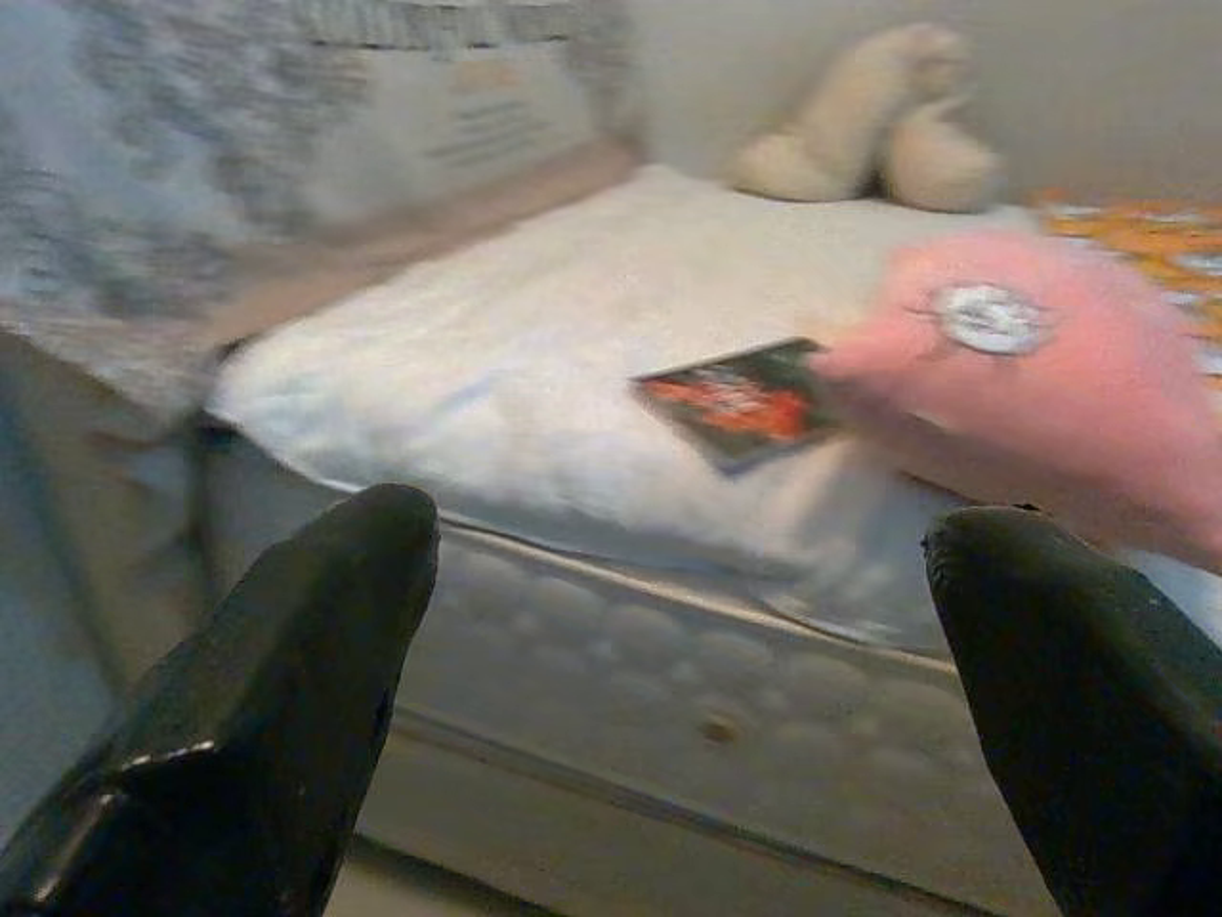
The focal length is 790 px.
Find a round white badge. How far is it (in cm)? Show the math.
Pixel: (986, 316)
Edge pixels: (936, 319), (1041, 319)
Span in pixels = 1041 - 936 = 105 px
Physical span ≈ 6.4 cm
Depth = focal length × physical span / span in pixels = 790 × 6.4 / 105 = 48.2 cm
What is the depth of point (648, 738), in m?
0.61
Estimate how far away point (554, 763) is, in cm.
66.3
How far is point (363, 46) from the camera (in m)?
0.90
